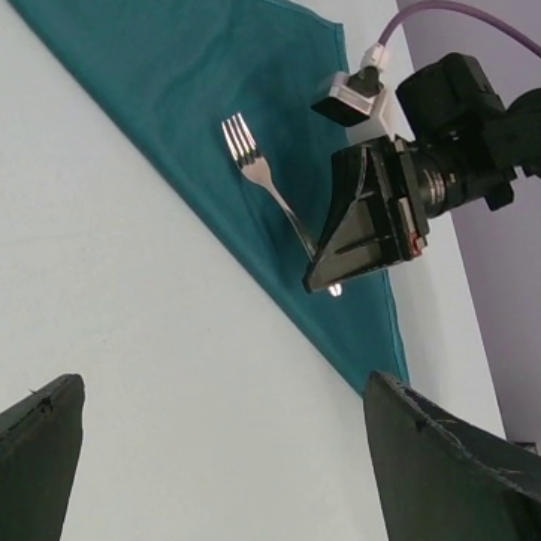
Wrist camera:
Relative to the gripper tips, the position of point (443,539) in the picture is lower.
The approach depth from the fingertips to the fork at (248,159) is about 13.1 inches.
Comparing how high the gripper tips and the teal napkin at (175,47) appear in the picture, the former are lower.
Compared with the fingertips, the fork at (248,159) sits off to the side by 0.8 inches right.
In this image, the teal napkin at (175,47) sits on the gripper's left.
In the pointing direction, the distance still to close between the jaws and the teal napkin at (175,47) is 14.6 inches.
